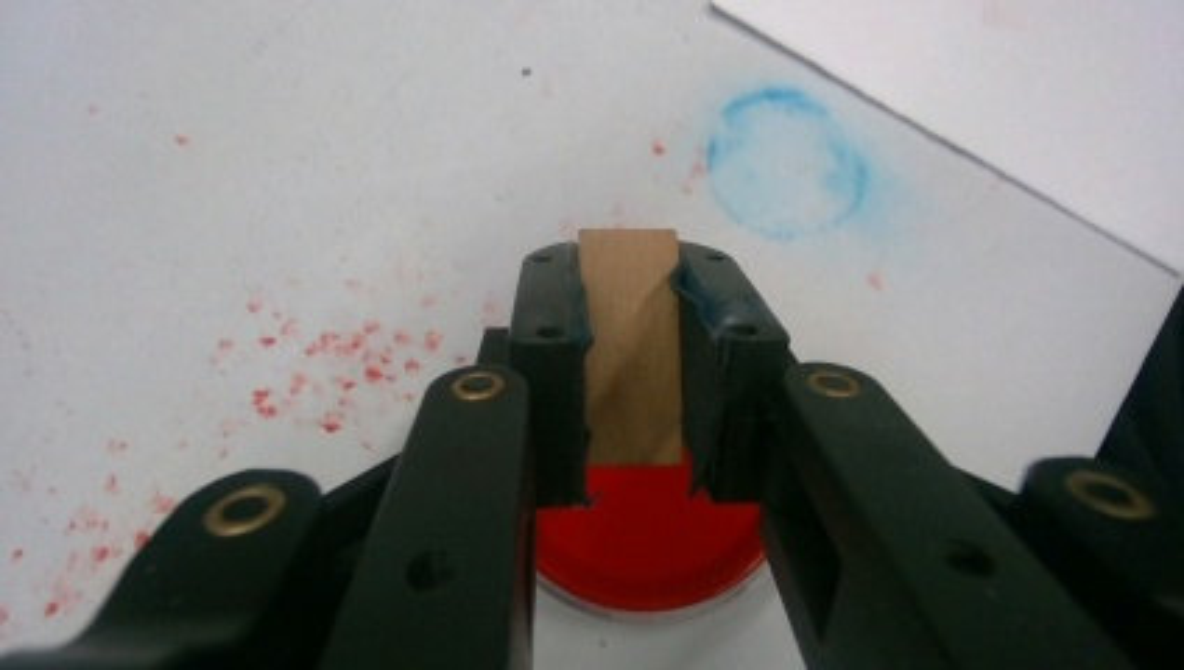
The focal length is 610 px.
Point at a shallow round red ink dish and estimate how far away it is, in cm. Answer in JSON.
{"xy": [654, 551], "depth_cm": 13.4}
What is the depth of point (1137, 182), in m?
0.170
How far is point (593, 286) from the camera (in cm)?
10.1
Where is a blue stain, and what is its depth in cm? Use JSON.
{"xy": [786, 168], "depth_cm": 17.4}
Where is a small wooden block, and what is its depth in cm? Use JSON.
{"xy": [626, 258], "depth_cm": 10.1}
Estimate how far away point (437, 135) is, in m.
0.180
